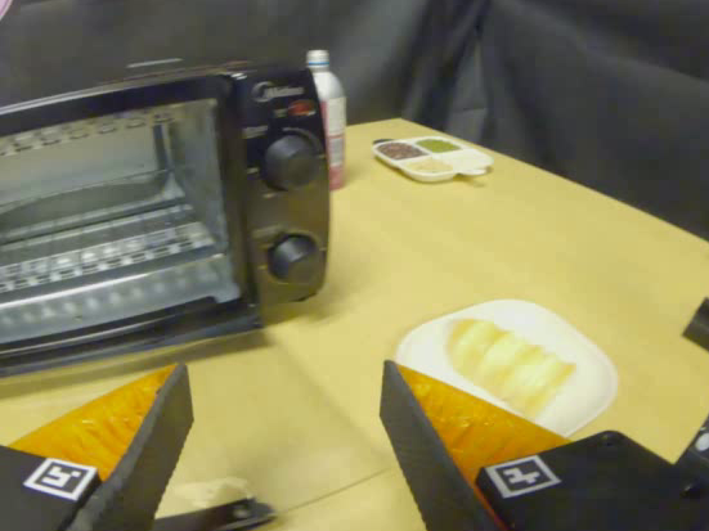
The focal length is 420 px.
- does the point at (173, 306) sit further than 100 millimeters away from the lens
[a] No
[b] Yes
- b
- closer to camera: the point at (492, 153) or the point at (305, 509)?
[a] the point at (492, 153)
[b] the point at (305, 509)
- b
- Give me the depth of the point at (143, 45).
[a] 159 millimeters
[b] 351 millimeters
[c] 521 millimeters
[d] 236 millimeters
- c
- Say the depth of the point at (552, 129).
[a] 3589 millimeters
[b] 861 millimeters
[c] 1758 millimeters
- b
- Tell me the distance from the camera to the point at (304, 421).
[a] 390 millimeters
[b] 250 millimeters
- b
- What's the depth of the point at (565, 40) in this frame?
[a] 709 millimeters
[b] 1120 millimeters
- a
